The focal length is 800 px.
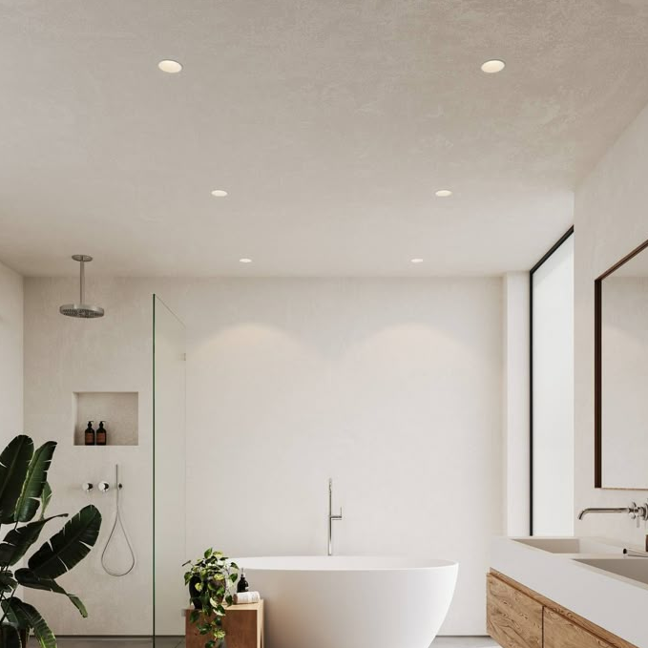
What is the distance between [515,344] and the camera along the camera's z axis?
19.2ft

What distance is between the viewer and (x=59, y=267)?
581 centimetres

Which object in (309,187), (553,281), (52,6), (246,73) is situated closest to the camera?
(52,6)

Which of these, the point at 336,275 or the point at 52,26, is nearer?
the point at 52,26

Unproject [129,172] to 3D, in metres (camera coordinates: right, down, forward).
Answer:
(-0.91, -0.71, 3.77)

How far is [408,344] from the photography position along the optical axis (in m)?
6.04

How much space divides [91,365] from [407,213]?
2911 millimetres

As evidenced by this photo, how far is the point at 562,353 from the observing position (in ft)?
16.6

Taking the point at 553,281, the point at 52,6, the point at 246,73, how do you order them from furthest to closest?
the point at 553,281 > the point at 246,73 > the point at 52,6

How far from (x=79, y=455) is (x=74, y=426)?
0.23 metres

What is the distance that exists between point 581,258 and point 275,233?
189 cm

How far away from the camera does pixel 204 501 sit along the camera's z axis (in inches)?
234

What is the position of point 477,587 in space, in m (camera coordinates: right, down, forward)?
(1.12, 1.91, 5.82)

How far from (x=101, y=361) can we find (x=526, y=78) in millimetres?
4239

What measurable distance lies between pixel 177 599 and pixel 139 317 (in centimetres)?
213

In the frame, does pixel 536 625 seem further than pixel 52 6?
Yes

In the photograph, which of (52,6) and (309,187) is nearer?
(52,6)

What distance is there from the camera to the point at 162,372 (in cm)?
503

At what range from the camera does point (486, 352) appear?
6.01m

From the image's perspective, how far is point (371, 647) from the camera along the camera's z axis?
4998 mm

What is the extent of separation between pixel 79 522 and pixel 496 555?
2.06m

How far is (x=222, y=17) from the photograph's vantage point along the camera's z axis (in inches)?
94.4

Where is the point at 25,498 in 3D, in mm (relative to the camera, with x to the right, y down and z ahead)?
(-1517, 887, 4093)
